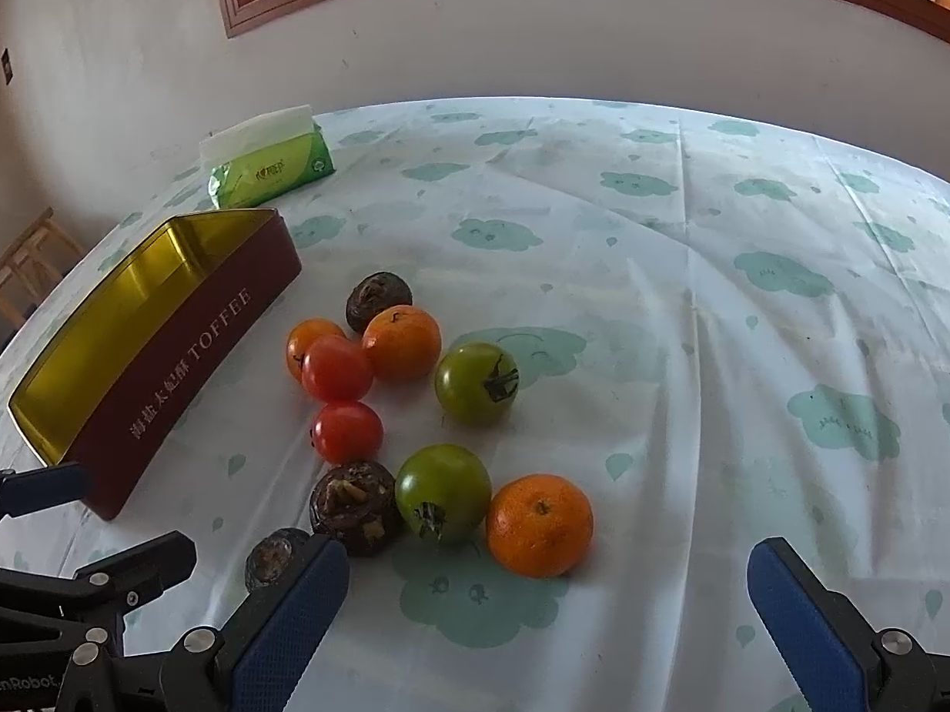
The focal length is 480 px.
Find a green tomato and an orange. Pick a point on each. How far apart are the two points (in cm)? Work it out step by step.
Green tomato: pixel (443, 489), depth ≈ 16.0 cm
Orange: pixel (537, 526), depth ≈ 15.5 cm
Gap across the image ≈ 3.5 cm
Depth gap = 16.0 − 15.5 = 0.5 cm
Total distance = √(gap across the image² + depth gap²) = √(3.5² + 0.5²) = 3.5 cm
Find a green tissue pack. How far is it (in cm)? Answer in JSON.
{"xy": [268, 155], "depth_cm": 37.7}
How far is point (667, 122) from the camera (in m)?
0.483
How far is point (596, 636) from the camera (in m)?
0.154
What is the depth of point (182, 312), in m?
0.215
